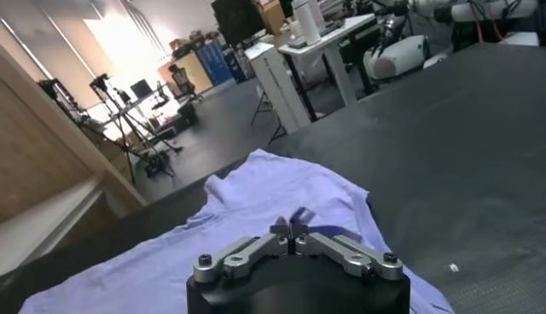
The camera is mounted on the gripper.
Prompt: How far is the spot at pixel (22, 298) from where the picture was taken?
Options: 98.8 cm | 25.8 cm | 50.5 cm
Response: 50.5 cm

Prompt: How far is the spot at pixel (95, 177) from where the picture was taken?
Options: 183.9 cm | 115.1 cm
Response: 115.1 cm

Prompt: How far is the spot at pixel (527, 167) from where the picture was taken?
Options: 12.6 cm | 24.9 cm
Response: 24.9 cm

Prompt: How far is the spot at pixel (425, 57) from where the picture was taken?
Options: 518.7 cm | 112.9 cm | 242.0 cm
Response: 242.0 cm

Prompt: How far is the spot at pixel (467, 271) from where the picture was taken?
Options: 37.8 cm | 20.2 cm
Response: 20.2 cm

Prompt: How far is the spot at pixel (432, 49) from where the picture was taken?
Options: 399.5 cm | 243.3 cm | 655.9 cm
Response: 243.3 cm

